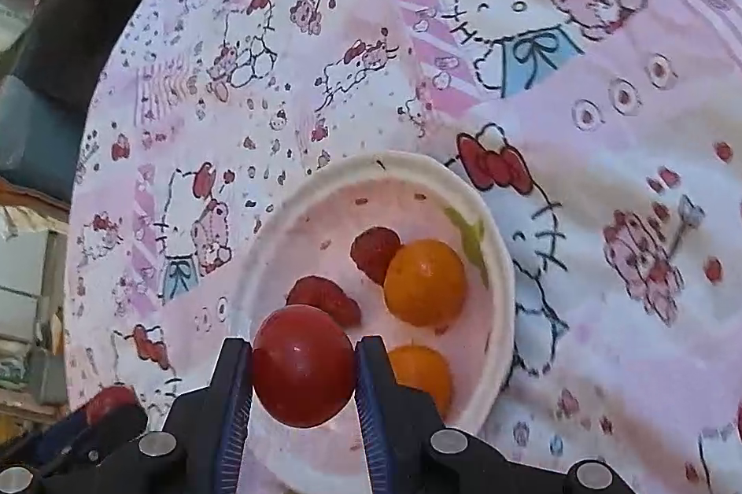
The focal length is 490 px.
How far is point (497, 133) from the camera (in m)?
0.224
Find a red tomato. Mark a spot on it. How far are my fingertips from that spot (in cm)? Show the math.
Where the fingertips would meet: pixel (306, 362), depth ≈ 12.9 cm
Red tomato: pixel (303, 353), depth ≈ 11.7 cm
Ahead = object depth - fingertip depth = 11.7 - 12.9 = -1.2 cm
Right of the fingertips ≈ -0.1 cm
Down from the fingertips ≈ -0.6 cm
Straight-line distance = √(ahead² + right² + down²) = √((-1.2)² + (-0.1)² + (-0.6)²) = 1.3 cm
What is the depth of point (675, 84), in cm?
16.3
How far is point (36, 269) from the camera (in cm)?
249.0
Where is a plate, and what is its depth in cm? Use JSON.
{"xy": [407, 193], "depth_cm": 27.3}
